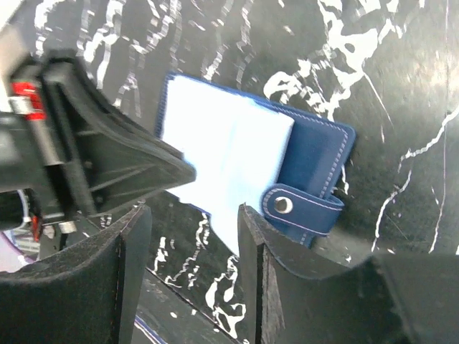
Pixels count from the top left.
| left/right shift for the card holder at pixel (300,207) | right by 2.4 in |
| the card holder at pixel (300,207) offset from the gripper tips along pointing direction | 0.8 in |
